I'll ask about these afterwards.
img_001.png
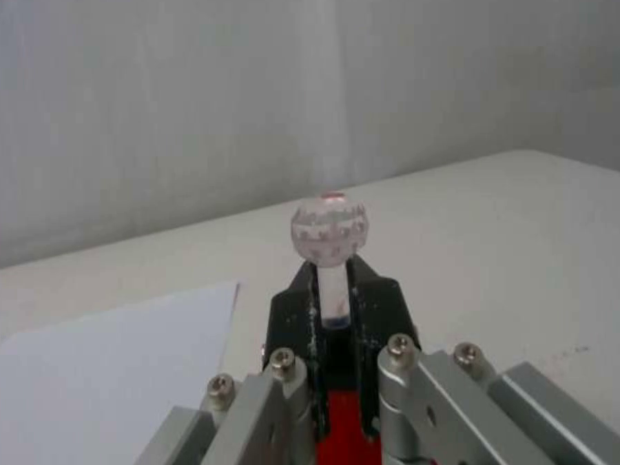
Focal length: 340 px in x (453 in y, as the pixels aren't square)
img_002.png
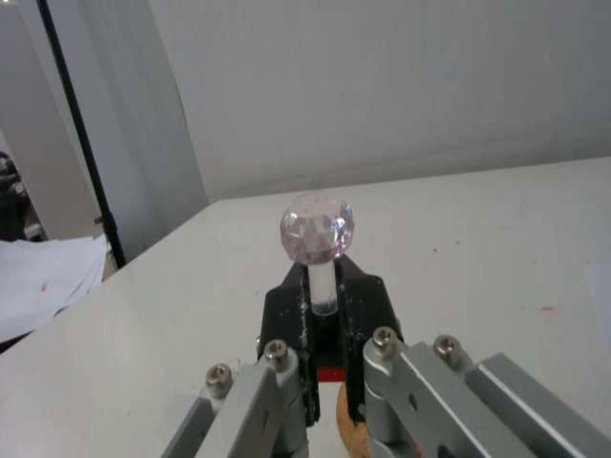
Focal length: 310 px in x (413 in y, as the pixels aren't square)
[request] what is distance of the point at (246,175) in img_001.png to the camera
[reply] About 17.5 inches.
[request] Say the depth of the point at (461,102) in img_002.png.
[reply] About 14.7 inches.
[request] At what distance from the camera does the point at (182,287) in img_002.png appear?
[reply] About 14.3 inches.
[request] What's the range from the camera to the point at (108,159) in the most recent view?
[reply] About 31.4 inches.
